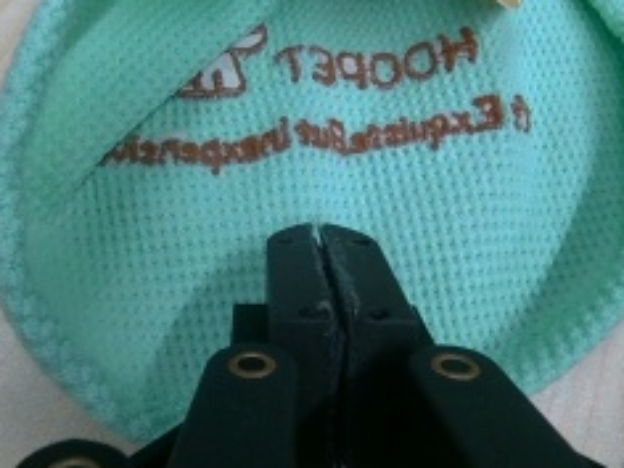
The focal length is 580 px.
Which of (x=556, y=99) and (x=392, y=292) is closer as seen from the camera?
(x=392, y=292)

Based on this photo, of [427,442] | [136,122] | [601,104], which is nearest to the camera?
[427,442]

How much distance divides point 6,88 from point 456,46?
0.273ft

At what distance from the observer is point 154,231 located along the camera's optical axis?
94mm

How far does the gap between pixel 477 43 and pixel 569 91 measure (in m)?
0.022

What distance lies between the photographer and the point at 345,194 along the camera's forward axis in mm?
101

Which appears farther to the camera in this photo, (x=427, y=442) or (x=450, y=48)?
(x=450, y=48)

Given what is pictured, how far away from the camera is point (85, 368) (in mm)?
86

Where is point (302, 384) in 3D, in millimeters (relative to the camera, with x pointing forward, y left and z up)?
(76, 1, -20)

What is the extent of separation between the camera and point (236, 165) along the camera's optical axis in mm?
99

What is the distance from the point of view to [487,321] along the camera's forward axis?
99mm

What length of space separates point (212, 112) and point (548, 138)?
6.4 cm

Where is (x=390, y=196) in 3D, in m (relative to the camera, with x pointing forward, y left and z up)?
(0.102, -0.013, 0.006)

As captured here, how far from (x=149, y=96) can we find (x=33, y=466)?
0.065 m

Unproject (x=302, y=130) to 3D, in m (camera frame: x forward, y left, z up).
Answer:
(0.102, 0.002, 0.018)

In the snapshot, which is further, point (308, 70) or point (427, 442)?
point (308, 70)

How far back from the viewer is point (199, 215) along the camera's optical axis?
0.315 ft

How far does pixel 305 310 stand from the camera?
7.8cm

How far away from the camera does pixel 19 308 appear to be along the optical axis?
89 millimetres

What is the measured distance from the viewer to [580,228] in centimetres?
10.9

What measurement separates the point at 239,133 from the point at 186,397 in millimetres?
46

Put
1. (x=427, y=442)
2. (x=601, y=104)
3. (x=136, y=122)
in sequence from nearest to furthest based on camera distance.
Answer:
(x=427, y=442) → (x=136, y=122) → (x=601, y=104)

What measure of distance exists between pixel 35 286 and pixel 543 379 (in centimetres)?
8.8
